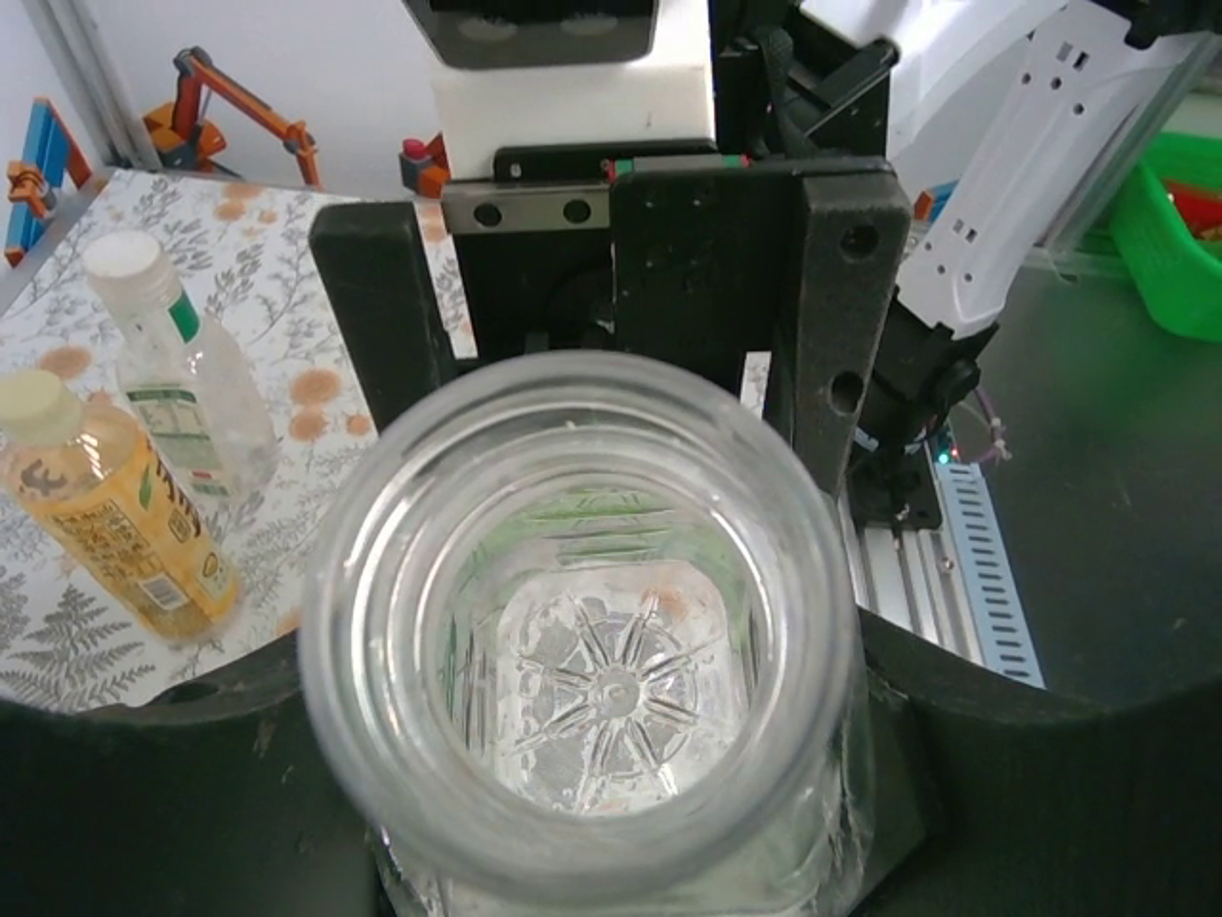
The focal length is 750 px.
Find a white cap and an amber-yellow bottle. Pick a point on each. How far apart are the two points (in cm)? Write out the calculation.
White cap: at (41, 409), depth ≈ 32.1 cm
Amber-yellow bottle: at (83, 469), depth ≈ 34.0 cm
Gap across the image ≈ 2.6 cm
Depth gap = 34.0 - 32.1 = 1.9 cm
Distance = √(gap across the image² + depth gap²) = √(2.6² + 1.9²) = 3.2 cm
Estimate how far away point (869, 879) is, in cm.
7.9
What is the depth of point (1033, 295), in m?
0.774
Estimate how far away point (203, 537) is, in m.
0.433
